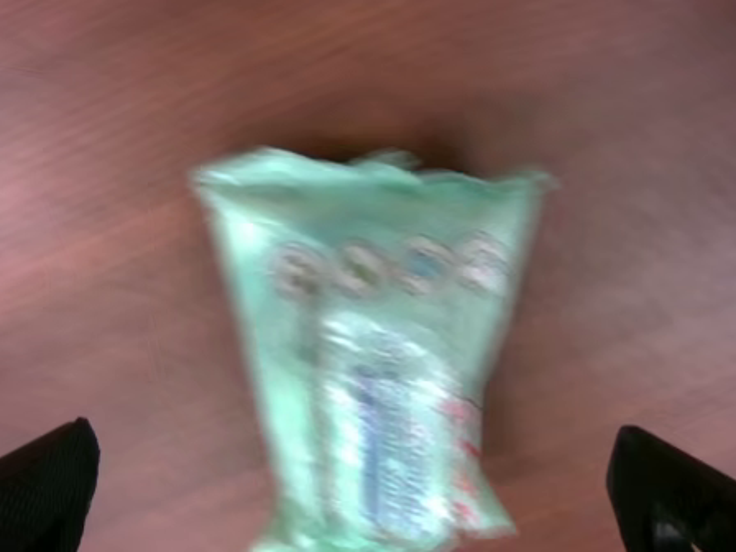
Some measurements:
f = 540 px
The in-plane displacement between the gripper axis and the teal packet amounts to 1 centimetre to the right and 2 centimetres up.
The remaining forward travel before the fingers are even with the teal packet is 4 centimetres.
